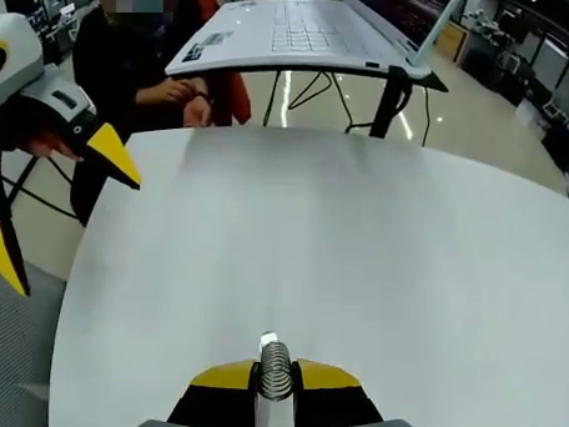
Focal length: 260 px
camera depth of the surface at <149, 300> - 8.5 inches
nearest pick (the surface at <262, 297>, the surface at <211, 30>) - The surface at <262, 297>
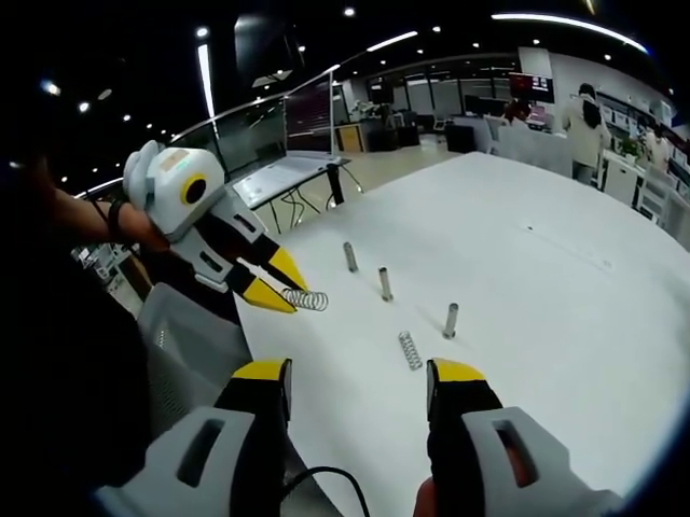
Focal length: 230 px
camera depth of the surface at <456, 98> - 154.2 inches
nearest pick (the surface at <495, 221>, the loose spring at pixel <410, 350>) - The loose spring at pixel <410, 350>
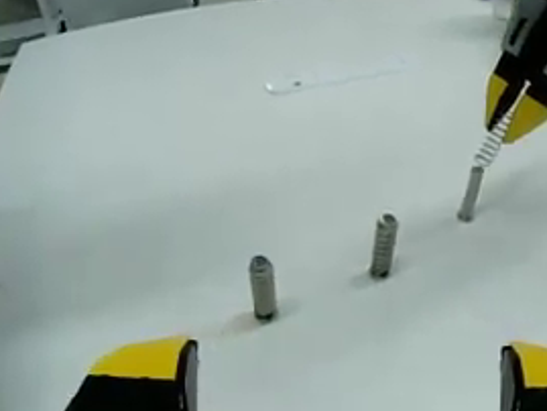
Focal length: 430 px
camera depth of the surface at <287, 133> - 20.4 inches
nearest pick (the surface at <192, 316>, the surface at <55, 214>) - The surface at <192, 316>
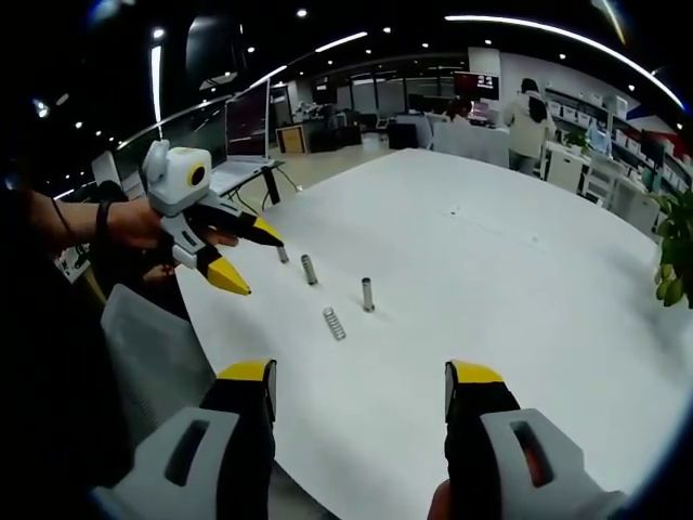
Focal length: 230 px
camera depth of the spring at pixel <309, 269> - 14.4 inches
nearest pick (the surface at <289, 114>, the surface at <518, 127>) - The surface at <518, 127>
